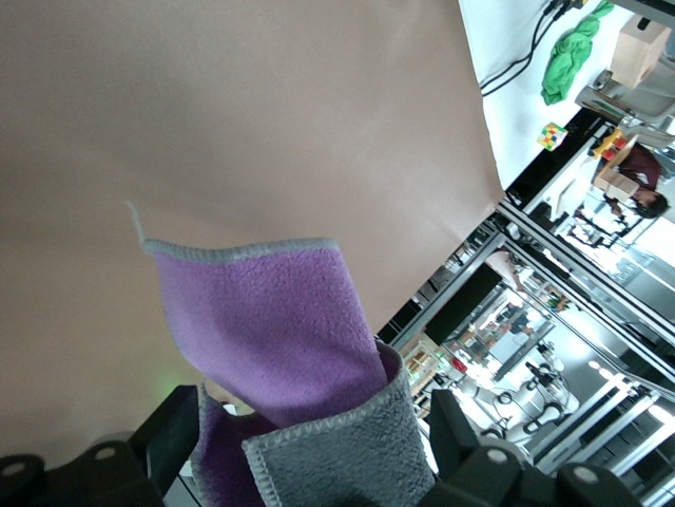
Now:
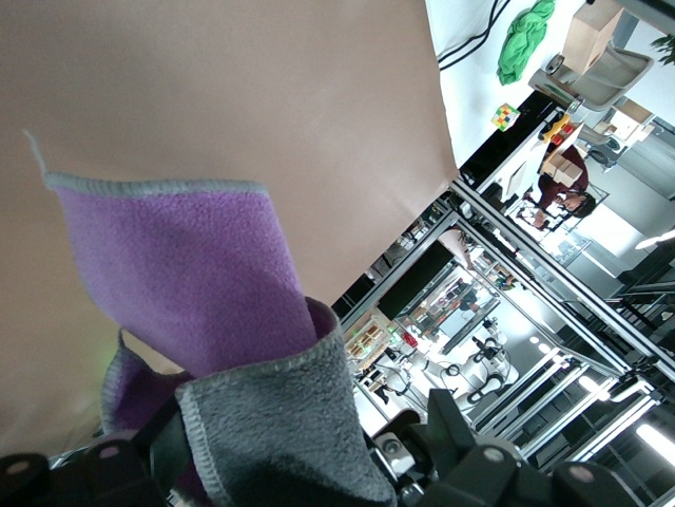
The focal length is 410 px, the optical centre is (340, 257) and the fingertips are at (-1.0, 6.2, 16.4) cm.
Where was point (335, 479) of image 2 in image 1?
out of view
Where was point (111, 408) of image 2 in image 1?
[198, 457]
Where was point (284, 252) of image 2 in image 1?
[356, 304]
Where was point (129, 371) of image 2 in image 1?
[211, 418]
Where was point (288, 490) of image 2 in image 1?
out of view
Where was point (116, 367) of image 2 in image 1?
[202, 417]
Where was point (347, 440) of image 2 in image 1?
[412, 493]
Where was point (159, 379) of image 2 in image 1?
[235, 422]
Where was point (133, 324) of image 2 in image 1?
[218, 375]
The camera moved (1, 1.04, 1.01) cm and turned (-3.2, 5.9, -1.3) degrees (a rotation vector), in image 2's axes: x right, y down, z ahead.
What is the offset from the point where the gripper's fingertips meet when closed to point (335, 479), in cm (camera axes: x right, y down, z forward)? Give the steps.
Match in image 1: out of view, so can't triangulate
Depth ≈ 15.1 cm
Right of the camera = (x - centre x) * depth / focal length = (335 - 340) * 15.1 / 410 = -0.2 cm
Down from the camera = (y - centre y) * depth / focal length = (479 - 257) * 15.1 / 410 = 8.2 cm
Offset = (right, down, depth) - fingertips = (-0.2, 8.2, 15.1) - (-1.0, 6.2, 16.4) = (0.8, 2.0, -1.3) cm
Would the fingertips close on that exact spot? no
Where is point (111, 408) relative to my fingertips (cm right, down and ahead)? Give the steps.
Match in image 1: (198, 457)
Lens distortion: small
Corrected for the turn = (198, 457) rotated by (3.2, -5.9, 1.3) degrees = (149, 433)
Shift in x = 149 - 111 = 38 px
Pixels from centre = 149 - 340 = -191 px
Depth = (focal length * move right - pixels from centre * move ahead) / shift = (410 * 1 - (-191) * 1.01) / 38 = (410 - (-192.91)) / 38 = 602.91 / 38 = 15.9 cm
Right of the camera = (x - centre x) * depth / focal length = (111 - 340) * 15.9 / 410 = -8.9 cm
Down from the camera = (y - centre y) * depth / focal length = (408 - 257) * 15.9 / 410 = 5.9 cm
Offset = (right, down, depth) - fingertips = (-8.9, 5.9, 15.9) - (-1.0, 6.2, 16.4) = (-7.9, -0.3, -0.5) cm
Would the fingertips close on that exact spot? no
